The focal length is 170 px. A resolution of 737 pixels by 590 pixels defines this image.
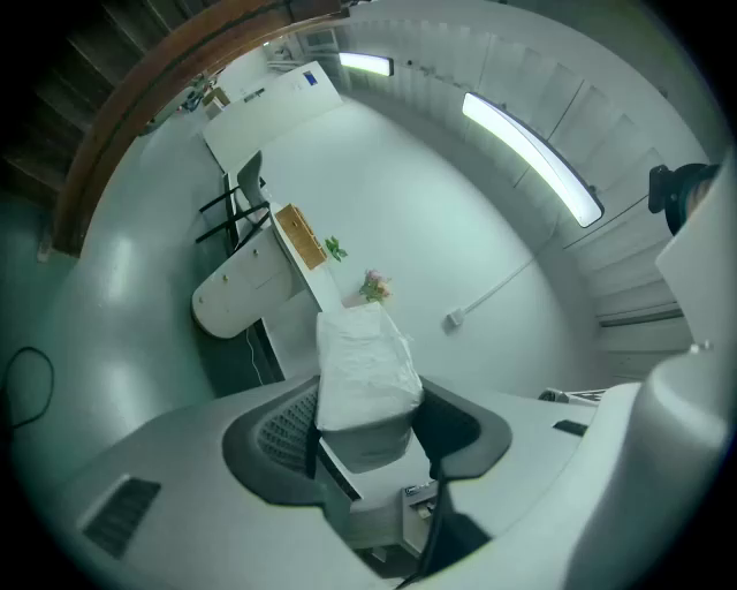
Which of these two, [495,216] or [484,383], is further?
[495,216]

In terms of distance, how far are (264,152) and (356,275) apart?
2360mm

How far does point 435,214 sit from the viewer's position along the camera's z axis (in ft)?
4.236

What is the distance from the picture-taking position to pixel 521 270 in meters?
1.113

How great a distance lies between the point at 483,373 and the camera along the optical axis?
1.032 meters

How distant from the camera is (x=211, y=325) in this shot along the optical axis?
83.8 centimetres

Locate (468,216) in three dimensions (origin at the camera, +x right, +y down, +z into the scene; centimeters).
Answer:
(84.2, -62.9, 125.0)

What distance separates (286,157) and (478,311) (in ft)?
8.627

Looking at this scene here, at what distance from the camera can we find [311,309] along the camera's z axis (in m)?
1.310

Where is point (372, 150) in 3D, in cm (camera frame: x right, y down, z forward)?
(6.9, -148.7, 152.8)

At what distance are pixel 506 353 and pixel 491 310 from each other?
0.340m

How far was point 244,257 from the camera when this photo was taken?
789 millimetres

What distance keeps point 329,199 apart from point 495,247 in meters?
1.478

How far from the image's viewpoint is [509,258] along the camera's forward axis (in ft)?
3.746

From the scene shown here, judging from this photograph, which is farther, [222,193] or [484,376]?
[222,193]

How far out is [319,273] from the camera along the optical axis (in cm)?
98.9

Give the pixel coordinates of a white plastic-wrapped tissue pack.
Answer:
(364, 363)

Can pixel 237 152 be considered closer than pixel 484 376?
No
